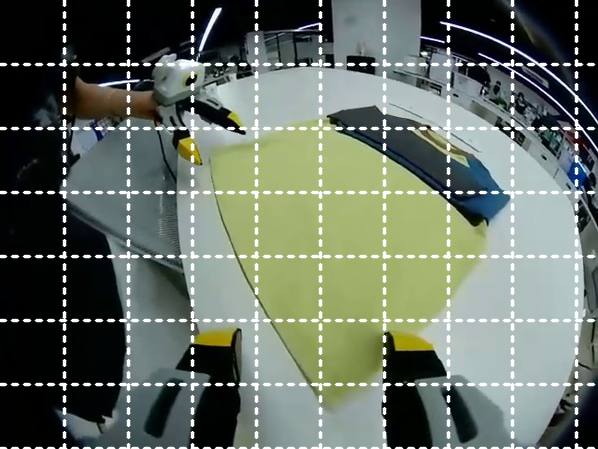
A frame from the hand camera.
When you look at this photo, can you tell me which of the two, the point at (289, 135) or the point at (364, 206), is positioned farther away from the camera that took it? That's the point at (289, 135).
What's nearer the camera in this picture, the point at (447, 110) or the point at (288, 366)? Pretty sure it's the point at (288, 366).
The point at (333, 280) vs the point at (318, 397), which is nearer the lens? The point at (318, 397), I think.
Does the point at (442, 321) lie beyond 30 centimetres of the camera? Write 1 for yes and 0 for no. 0
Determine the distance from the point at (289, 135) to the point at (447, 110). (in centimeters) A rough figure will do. Straight line: 63 centimetres.
